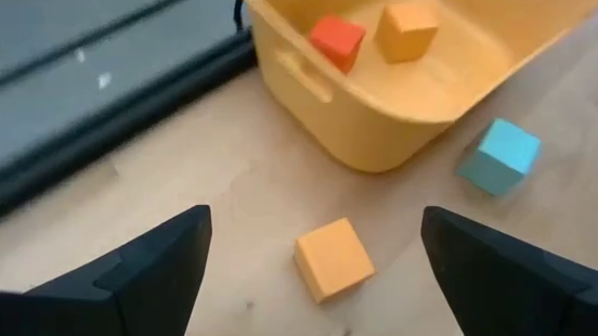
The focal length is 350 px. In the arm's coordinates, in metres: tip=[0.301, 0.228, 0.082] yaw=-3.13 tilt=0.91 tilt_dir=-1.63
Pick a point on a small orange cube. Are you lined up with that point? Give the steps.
Small orange cube: pixel (335, 259)
Going straight down, the gripper lands at: (289, 291)
Error right in the picture ≈ 0.019 m
Error up in the picture ≈ 0.009 m
Picture right, in the arm's axes = (cos(yaw), sin(yaw)) = (cos(-3.13), sin(-3.13)) = (-1.000, -0.012)
Picture up, in the arm's axes = (-sin(yaw), cos(yaw)) = (0.012, -1.000)
Move = error right · picture right + error up · picture up = 0.019 · (-1.000, -0.012) + 0.009 · (0.012, -1.000) = (-0.019, -0.009) m
Target = tip + move = (0.301, 0.228) + (-0.019, -0.009) = (0.282, 0.219) m
Distance to move = √((-0.019)² + (-0.009)²) = 0.021 m
Lined up (within 0.02 m)? 0.021 ≥ 0.02, so no
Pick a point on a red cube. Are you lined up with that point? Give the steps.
Red cube: pixel (338, 41)
Going straight down, the gripper lands at: (289, 291)
Error right in the picture ≈ 0.030 m
Error up in the picture ≈ 0.151 m
Picture right, in the arm's axes = (cos(yaw), sin(yaw)) = (cos(-3.13), sin(-3.13)) = (-1.000, -0.012)
Picture up, in the arm's axes = (-sin(yaw), cos(yaw)) = (0.012, -1.000)
Move = error right · picture right + error up · picture up = 0.030 · (-1.000, -0.012) + 0.151 · (0.012, -1.000) = (-0.028, -0.151) m
Target = tip + move = (0.301, 0.228) + (-0.028, -0.151) = (0.273, 0.077) m
Distance to move = √((-0.028)² + (-0.151)²) = 0.154 m
Lined up (within 0.02 m)? 0.154 ≥ 0.02, so no
